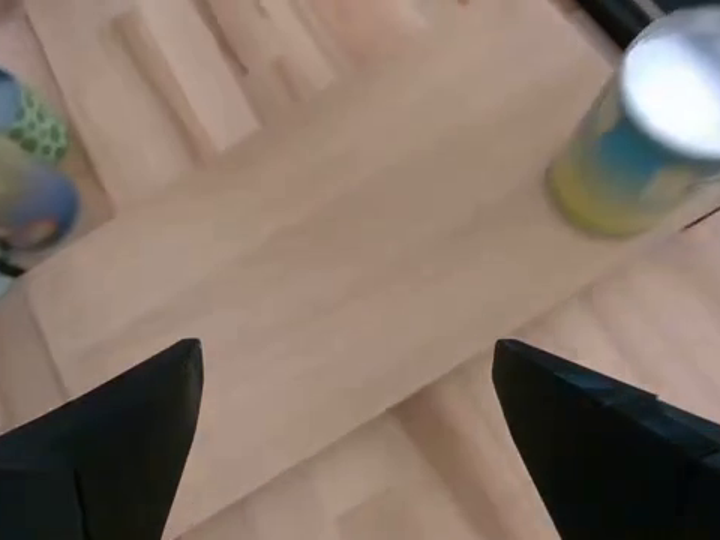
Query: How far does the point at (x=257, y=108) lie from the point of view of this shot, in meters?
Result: 0.380 meters
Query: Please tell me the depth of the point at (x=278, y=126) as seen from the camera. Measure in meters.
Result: 0.325 meters
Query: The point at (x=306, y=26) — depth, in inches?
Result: 15.7 inches
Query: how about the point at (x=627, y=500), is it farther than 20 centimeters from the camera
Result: no
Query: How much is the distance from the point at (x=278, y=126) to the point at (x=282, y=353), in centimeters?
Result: 15.1 centimeters
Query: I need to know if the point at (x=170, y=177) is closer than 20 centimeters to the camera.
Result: no
